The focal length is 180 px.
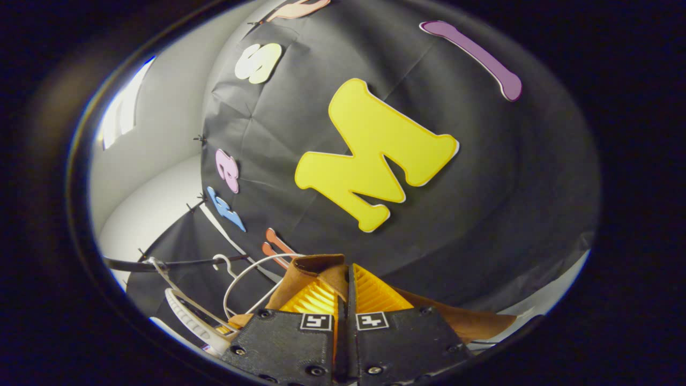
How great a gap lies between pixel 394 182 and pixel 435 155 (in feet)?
0.38

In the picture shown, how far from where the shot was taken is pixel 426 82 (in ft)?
0.79

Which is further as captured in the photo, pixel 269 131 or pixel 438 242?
pixel 269 131

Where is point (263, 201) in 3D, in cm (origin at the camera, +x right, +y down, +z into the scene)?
(-31.2, 2.0, 61.4)

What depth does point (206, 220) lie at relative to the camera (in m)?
0.92

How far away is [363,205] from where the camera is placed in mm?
437

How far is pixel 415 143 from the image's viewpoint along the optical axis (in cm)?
31.3

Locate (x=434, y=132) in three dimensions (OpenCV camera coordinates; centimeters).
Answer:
(17.9, -14.7, 28.6)

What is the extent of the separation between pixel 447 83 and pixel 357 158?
0.937 ft

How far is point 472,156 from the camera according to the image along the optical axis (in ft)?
0.89

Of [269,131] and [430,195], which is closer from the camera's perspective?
[430,195]

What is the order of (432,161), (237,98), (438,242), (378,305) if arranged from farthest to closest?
1. (237,98)
2. (438,242)
3. (432,161)
4. (378,305)

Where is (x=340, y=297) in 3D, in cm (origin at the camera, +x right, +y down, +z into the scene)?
(-0.3, 7.3, 9.3)

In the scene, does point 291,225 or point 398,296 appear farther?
point 291,225

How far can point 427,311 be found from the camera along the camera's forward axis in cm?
6.1

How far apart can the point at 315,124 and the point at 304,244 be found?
0.47m

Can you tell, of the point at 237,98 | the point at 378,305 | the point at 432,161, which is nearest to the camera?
the point at 378,305

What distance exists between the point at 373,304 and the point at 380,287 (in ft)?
0.07

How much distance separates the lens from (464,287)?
0.43 metres

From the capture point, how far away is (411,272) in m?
0.47

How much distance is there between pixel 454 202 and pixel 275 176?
0.52 meters

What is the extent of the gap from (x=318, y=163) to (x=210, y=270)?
3.894 feet

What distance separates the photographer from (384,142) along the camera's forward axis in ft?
1.11
